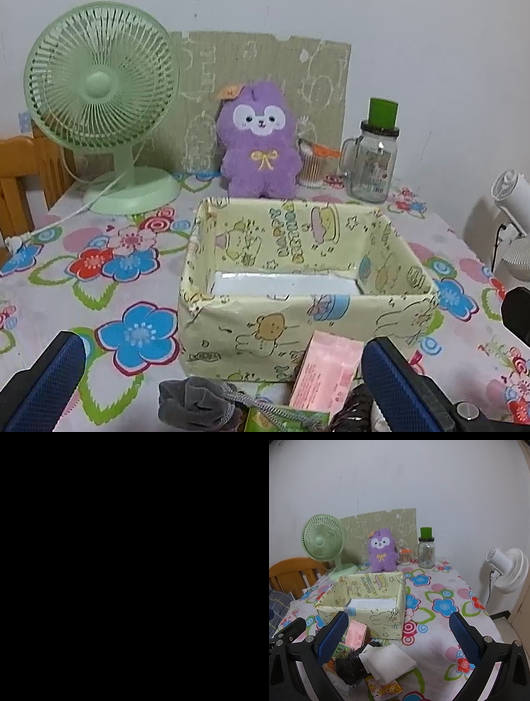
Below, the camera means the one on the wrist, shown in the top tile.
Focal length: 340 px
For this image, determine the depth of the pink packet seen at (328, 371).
21.9 centimetres
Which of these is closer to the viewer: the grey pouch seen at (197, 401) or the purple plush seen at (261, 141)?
The grey pouch
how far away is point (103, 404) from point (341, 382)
19.0 centimetres
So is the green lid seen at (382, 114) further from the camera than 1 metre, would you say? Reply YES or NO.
NO
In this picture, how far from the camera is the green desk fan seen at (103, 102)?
38.2 centimetres
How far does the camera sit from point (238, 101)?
57.5 centimetres
